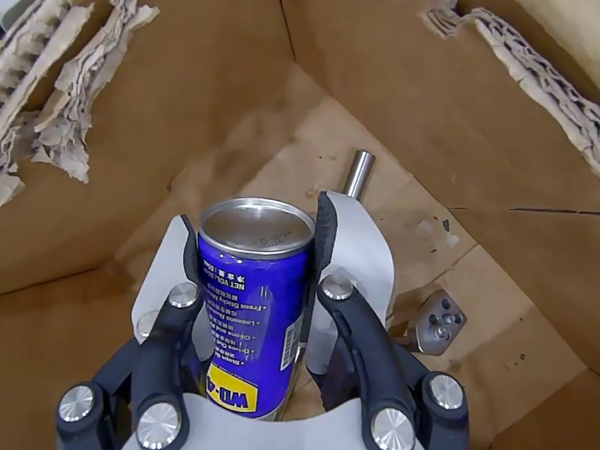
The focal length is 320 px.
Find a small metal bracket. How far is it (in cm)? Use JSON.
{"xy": [437, 326], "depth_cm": 19.8}
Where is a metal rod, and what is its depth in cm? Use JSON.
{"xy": [360, 172], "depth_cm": 21.1}
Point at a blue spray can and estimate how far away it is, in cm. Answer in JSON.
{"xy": [253, 295], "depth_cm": 10.5}
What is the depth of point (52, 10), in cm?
8.6
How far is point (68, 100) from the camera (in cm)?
10.0
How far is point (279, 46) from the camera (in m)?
0.186
